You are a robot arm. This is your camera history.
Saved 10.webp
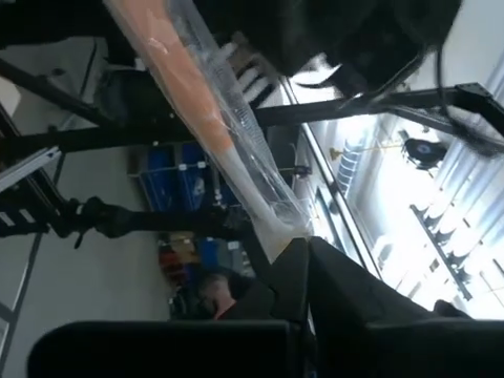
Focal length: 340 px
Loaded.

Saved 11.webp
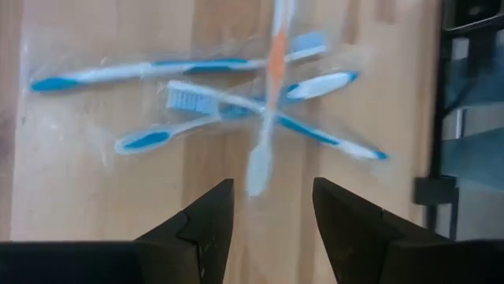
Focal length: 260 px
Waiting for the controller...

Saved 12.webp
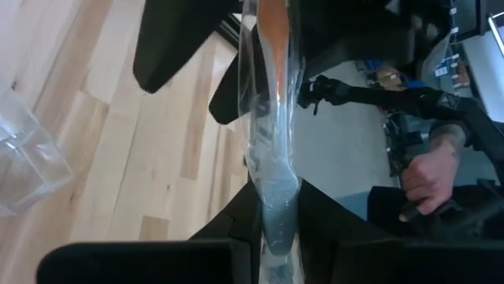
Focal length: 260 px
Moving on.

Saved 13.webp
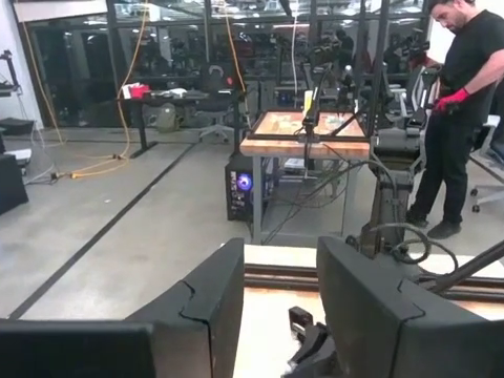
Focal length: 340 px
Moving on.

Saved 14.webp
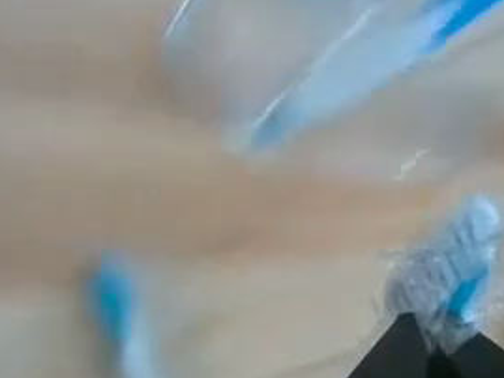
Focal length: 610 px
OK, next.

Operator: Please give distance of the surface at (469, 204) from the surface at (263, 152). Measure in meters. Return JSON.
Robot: {"result_m": 0.16}
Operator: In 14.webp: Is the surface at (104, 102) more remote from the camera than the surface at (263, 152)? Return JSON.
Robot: {"result": false}
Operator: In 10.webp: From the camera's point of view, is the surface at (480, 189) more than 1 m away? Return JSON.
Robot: {"result": true}
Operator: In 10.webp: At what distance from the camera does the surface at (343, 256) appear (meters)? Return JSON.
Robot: {"result_m": 0.09}
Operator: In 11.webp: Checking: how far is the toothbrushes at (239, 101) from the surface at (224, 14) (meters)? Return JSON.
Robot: {"result_m": 0.06}
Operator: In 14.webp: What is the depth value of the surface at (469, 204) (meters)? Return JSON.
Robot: {"result_m": 0.32}
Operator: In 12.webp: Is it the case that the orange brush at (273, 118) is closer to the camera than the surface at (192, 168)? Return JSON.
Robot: {"result": true}
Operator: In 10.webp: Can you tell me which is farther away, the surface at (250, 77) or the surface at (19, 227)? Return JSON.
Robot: {"result": "surface at (19, 227)"}
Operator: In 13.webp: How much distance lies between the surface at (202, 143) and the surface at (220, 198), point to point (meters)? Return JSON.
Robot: {"result_m": 1.84}
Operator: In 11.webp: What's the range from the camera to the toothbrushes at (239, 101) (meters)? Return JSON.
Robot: {"result_m": 0.17}
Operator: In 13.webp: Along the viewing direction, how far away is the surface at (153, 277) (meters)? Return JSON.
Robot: {"result_m": 2.22}
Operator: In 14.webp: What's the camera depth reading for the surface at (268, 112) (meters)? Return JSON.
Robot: {"result_m": 0.21}
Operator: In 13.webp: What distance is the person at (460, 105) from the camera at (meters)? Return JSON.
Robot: {"result_m": 2.19}
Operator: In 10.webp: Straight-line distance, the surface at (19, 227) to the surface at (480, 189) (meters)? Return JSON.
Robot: {"result_m": 2.50}
